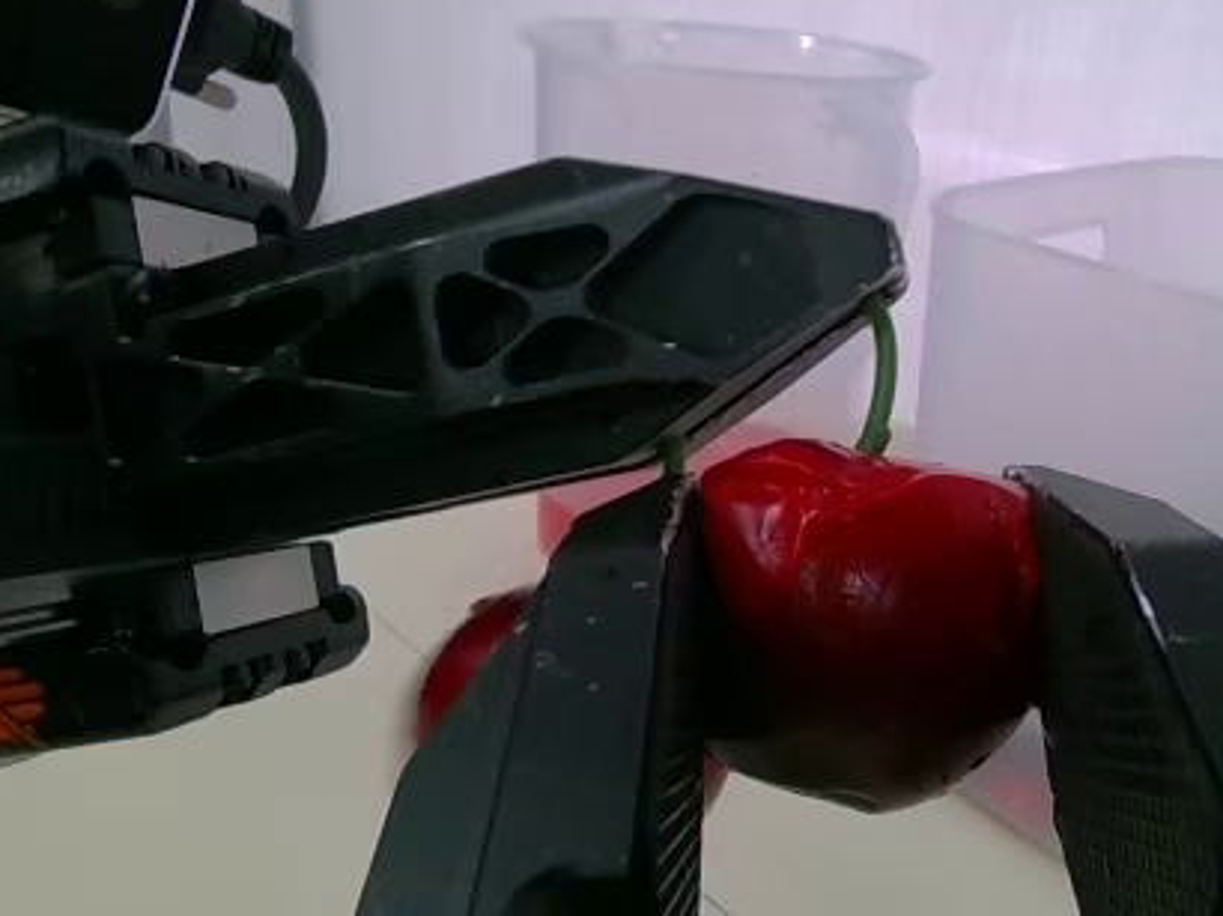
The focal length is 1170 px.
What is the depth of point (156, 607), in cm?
11.0
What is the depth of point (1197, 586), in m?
0.07
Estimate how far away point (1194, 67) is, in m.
0.73
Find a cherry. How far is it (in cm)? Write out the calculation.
Pixel: (869, 610)
Edges: (869, 458), (869, 807)
Apparent size = 807 - 458 = 349 px
True size: about 2.6 cm
Depth = focal length * true size / apparent size = 1170 * 2.6 / 349 = 8.7 cm
